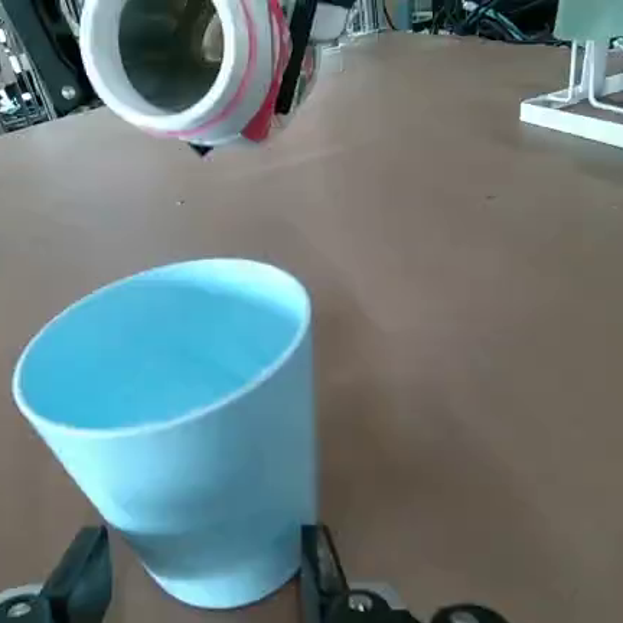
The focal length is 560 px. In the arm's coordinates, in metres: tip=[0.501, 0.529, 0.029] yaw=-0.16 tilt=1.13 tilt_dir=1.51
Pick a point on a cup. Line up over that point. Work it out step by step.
Cup: pixel (168, 388)
Spot straight below the gripper: (226, 593)
Gap right in the picture ≈ -0.009 m
Gap up in the picture ≈ 0.043 m
Picture right, in the arm's axes = (cos(yaw), sin(yaw)) = (cos(-0.16), sin(-0.16)) = (0.987, -0.159)
Picture up, in the arm's axes = (-sin(yaw), cos(yaw)) = (0.159, 0.987)
Move = gap right × picture right + gap up × picture up = -0.009 × (0.987, -0.159) + 0.043 × (0.159, 0.987) = (-0.002, 0.044) m
Goal = tip + move = (0.501, 0.529) + (-0.002, 0.044) = (0.499, 0.573) m
Length of the move = √((-0.002)² + 0.044²) = 0.044 m
Already lined up (within 0.02 m)? 0.044 ≥ 0.02, so no
